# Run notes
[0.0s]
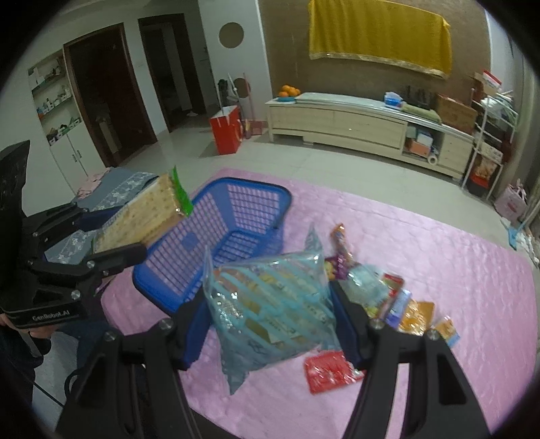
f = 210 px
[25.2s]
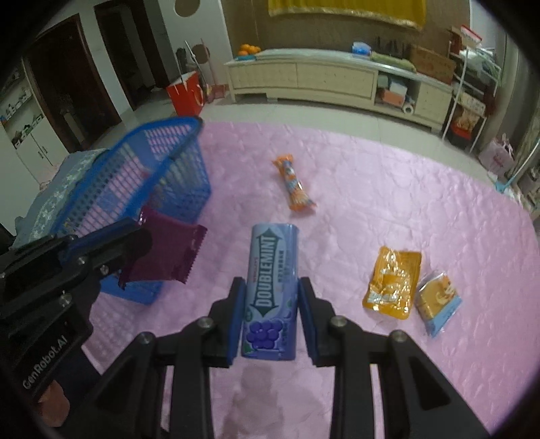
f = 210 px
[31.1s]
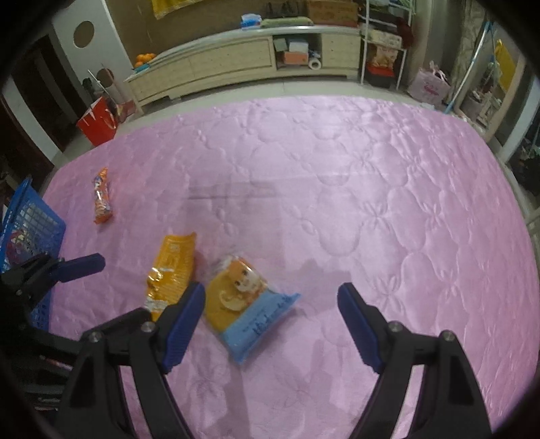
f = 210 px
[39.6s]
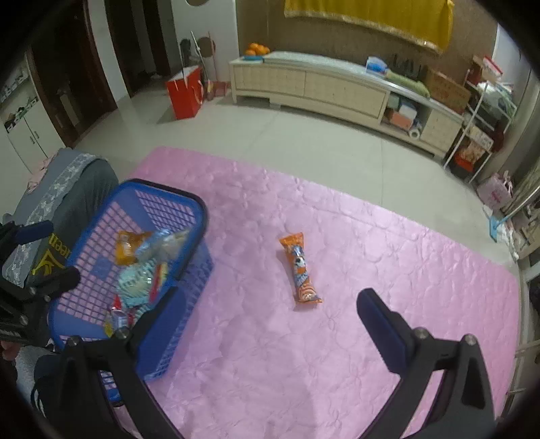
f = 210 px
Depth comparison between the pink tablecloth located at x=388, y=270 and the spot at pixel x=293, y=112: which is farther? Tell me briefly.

The more distant is the spot at pixel x=293, y=112.

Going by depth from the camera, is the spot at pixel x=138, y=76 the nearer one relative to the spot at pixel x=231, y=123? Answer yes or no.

No

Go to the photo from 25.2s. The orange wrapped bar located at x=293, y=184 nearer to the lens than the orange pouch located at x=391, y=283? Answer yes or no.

No

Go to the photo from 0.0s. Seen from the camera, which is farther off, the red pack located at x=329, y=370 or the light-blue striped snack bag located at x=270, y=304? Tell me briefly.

My answer is the red pack.

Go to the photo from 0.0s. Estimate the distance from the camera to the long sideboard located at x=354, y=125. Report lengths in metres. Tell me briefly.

1.27 m, roughly.

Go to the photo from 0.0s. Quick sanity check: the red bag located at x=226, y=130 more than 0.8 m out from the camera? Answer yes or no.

Yes

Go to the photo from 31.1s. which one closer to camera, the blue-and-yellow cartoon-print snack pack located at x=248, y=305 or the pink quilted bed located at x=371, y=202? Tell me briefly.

That's the blue-and-yellow cartoon-print snack pack.

